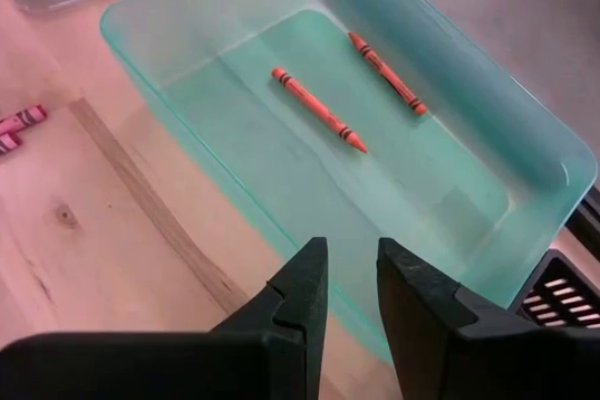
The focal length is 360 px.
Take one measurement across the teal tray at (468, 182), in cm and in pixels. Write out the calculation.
Physical size ≈ 19.2 cm
Edge pixels: (245, 215), (451, 24)
Apparent size = sqrt((451 - 245)^2 + (215 - 24)^2) = 281 px
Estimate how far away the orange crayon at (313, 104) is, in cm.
26.6
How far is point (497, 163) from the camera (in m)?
0.284
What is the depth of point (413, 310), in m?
0.077
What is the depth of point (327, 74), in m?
0.287
